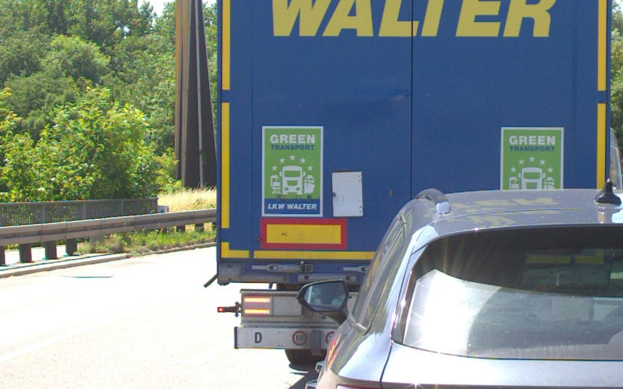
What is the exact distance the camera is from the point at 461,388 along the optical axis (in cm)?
423

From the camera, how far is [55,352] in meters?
15.7

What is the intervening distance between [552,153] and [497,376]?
716 centimetres

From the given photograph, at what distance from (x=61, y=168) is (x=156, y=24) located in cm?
3205

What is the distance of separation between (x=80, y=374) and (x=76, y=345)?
2560 millimetres

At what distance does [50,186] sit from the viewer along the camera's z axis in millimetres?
43105

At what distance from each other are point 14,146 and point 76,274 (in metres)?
18.7

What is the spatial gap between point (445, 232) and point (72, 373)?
941cm

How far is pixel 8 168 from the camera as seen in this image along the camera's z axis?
44.3 meters

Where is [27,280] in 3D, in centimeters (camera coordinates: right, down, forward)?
(-418, 126, 2654)

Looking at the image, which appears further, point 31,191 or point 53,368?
point 31,191

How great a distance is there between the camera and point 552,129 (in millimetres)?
11367

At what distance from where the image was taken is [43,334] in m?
17.5

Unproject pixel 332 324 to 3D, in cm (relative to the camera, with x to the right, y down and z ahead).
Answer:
(8, 51, 712)

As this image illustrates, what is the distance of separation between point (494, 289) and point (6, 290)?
67.6 feet

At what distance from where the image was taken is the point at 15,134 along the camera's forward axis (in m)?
46.1

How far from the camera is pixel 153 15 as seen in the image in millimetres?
11631

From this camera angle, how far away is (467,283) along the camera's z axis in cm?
459

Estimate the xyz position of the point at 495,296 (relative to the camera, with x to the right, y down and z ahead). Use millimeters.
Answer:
(466, 257, 4515)
